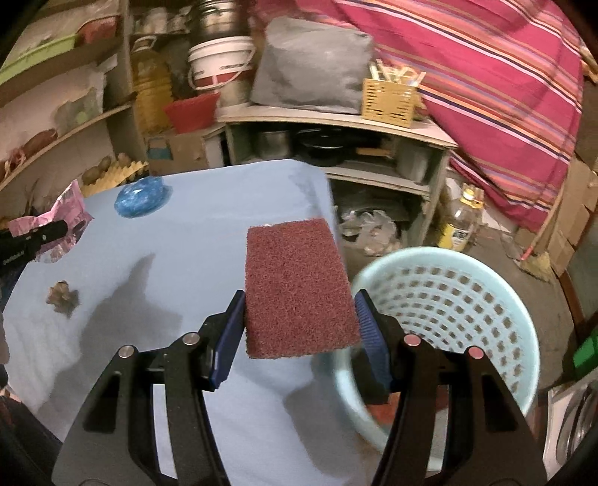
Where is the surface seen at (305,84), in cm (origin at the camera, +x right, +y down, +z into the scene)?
(2.3, -50.7, 64.3)

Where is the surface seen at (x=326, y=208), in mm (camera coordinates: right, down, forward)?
(48, -52, 402)

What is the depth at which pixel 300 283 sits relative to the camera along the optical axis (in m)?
0.11

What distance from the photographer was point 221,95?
80.1 cm

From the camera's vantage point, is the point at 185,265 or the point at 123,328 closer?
the point at 123,328

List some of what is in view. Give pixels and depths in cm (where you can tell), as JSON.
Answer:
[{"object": "blue-covered tabletop", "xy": [209, 224], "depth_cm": 32.9}, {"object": "pale perforated plastic basket", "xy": [449, 318], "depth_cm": 28.1}, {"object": "crumpled blue plastic bag", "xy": [140, 197], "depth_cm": 35.0}, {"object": "small brown scrap", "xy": [62, 297]}]

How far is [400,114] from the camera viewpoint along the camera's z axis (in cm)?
54.4

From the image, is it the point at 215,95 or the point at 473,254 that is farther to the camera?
the point at 473,254

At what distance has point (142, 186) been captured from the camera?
14.22 inches

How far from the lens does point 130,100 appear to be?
57.0 cm

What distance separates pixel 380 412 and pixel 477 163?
107.6 centimetres

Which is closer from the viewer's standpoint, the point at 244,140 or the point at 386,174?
the point at 386,174

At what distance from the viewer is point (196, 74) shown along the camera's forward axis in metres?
0.75

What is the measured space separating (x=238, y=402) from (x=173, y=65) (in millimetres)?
1236

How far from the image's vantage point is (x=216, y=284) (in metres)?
0.24

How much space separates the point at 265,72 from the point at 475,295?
0.96 meters

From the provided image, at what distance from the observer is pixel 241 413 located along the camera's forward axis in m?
0.14

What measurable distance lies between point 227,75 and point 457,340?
1095 millimetres
